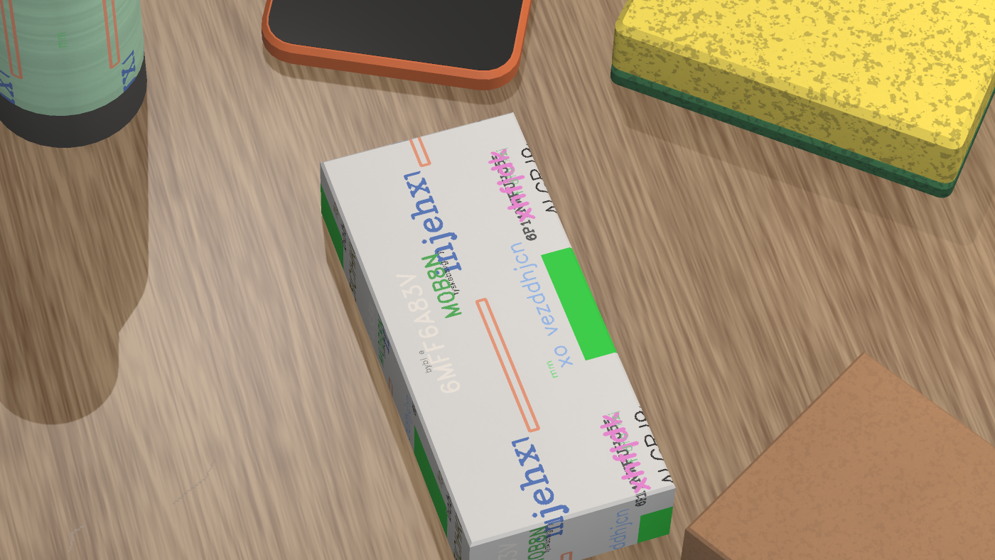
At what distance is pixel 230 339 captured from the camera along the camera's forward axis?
0.916 metres

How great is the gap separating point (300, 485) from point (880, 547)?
0.152 meters

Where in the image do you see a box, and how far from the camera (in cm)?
[495, 347], 88.7 cm

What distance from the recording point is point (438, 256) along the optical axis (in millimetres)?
903

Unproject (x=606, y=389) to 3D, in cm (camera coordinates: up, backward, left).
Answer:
(-2.8, -88.1, -2.8)

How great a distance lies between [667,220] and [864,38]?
0.075 m

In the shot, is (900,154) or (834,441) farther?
(900,154)

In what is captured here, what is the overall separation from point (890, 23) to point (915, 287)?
0.075m

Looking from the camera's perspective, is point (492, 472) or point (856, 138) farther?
point (856, 138)

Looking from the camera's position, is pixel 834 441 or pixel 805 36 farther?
pixel 805 36

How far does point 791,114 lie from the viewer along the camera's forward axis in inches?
37.19

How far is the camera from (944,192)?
0.946 metres

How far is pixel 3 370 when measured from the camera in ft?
2.982

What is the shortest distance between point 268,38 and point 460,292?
0.113m

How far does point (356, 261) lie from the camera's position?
90.5 centimetres

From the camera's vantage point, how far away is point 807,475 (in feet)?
2.858

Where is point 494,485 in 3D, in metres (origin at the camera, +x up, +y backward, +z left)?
(-0.052, -0.864, 0.001)

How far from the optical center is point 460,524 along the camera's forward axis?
860mm
